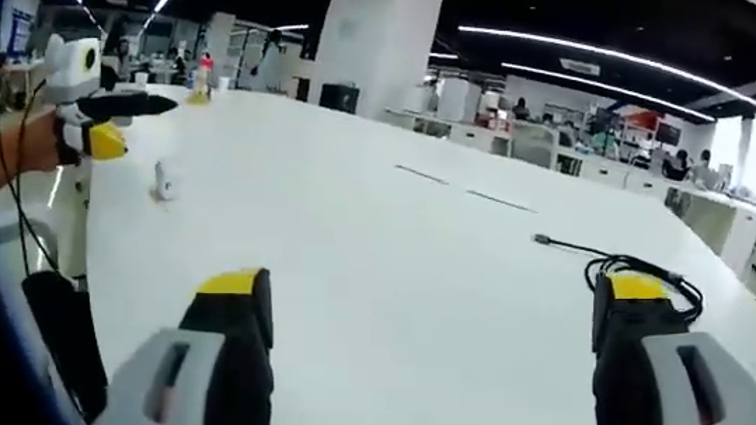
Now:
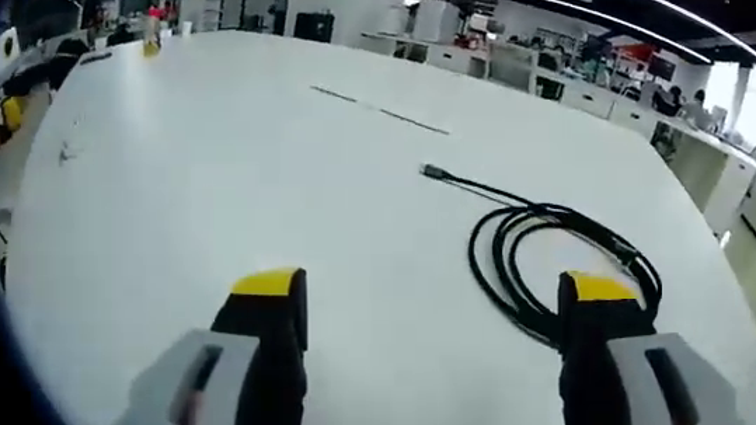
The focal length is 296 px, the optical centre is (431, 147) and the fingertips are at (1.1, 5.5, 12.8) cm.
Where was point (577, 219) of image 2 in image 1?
[637, 262]
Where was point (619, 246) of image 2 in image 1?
[669, 276]
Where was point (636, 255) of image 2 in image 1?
[680, 280]
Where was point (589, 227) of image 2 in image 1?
[646, 267]
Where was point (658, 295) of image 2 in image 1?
[697, 311]
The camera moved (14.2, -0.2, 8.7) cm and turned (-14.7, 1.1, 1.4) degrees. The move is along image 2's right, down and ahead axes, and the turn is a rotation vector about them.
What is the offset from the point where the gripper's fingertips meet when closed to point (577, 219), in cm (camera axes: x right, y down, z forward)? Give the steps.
Same point in image 1: (637, 262)
Lens distortion: too large to triangulate
Depth by eye ~ 25.7 cm
Right of the camera ~ 14.2 cm
Down from the camera ~ 7.0 cm
Offset = (right, down, depth) - fingertips = (14.2, 7.0, 25.7) - (1.1, 5.5, 12.8) = (13.1, 1.5, 12.9) cm
Between the fingers? no
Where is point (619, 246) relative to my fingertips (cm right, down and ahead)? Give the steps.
Same point in image 1: (669, 276)
Lens distortion: too large to triangulate
Depth by eye ~ 22.1 cm
Right of the camera ~ 17.2 cm
Down from the camera ~ 9.0 cm
Offset = (right, down, depth) - fingertips = (17.2, 9.0, 22.1) - (1.1, 5.5, 12.8) = (16.1, 3.5, 9.3) cm
Between the fingers? no
